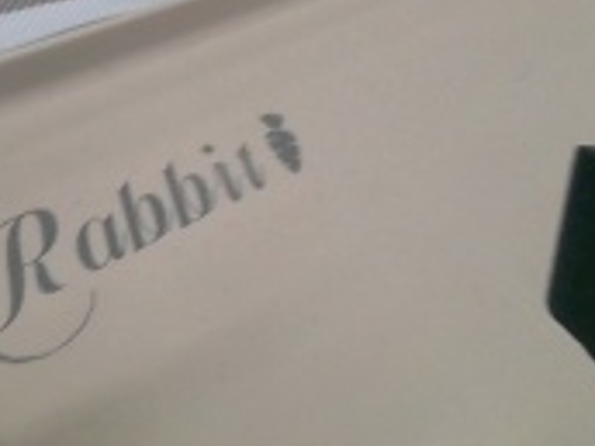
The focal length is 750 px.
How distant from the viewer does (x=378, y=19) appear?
0.819ft

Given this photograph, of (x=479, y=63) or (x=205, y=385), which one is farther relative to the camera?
(x=479, y=63)

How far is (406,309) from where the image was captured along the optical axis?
0.182 metres

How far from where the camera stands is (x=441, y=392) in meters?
0.172

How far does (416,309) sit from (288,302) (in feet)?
0.102

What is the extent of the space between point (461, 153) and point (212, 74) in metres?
0.073

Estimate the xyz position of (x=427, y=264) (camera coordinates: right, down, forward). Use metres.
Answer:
(0.030, 0.010, 0.193)

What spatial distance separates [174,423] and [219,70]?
103mm

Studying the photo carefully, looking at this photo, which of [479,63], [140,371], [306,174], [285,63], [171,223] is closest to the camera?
[140,371]

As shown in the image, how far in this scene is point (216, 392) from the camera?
153mm

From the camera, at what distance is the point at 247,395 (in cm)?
15.5

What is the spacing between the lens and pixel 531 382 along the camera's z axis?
0.182 meters

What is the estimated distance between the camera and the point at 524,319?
0.633 feet

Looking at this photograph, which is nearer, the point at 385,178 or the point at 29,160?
the point at 29,160

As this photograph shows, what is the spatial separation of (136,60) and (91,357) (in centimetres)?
8.8

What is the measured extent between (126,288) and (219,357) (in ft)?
0.080

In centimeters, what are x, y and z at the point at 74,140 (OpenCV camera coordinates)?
(-5.4, -2.0, 17.6)

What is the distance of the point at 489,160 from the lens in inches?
8.82

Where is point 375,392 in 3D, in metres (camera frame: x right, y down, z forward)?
(0.015, 0.035, 0.166)

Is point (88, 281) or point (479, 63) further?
point (479, 63)

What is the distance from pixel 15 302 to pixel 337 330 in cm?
7.0

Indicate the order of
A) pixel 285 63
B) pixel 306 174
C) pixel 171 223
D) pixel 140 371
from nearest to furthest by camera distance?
pixel 140 371 < pixel 171 223 < pixel 306 174 < pixel 285 63

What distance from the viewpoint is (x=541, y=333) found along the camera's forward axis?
0.192 m
